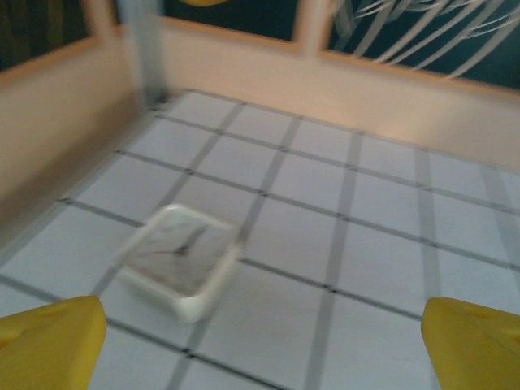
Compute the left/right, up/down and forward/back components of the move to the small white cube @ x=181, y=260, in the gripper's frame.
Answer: Left 68 millimetres; down 98 millimetres; forward 152 millimetres
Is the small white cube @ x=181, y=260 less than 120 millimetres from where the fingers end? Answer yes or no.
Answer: No
